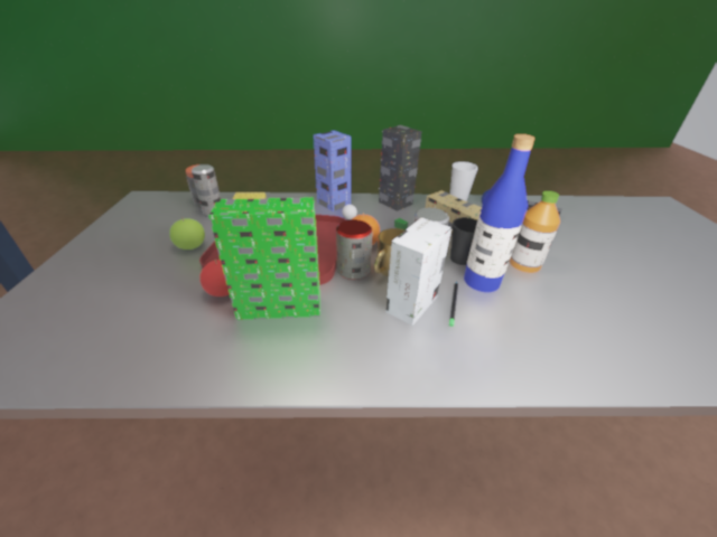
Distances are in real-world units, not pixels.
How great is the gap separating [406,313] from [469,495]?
1006mm

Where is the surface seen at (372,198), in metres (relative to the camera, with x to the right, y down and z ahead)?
(0.043, -0.215, 1.064)

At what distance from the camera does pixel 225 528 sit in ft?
3.77

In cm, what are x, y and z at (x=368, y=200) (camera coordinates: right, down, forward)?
(2.9, -20.6, 105.1)

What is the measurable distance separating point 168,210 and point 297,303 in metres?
0.59

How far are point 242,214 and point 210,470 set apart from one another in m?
1.21

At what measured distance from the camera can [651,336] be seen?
24.59 inches

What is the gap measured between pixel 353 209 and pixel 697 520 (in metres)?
1.59

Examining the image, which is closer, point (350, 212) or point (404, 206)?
point (350, 212)

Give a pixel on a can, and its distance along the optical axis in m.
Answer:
(206, 187), 0.886 m

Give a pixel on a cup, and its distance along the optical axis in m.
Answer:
(462, 239), 0.746 m

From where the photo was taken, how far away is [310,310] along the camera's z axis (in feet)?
2.09

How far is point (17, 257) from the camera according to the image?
200.5 centimetres

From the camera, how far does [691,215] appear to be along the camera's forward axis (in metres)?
1.01

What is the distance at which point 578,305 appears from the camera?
686mm

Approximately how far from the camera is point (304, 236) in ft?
1.78

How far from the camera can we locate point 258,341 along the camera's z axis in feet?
1.96

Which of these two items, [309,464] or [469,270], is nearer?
[469,270]
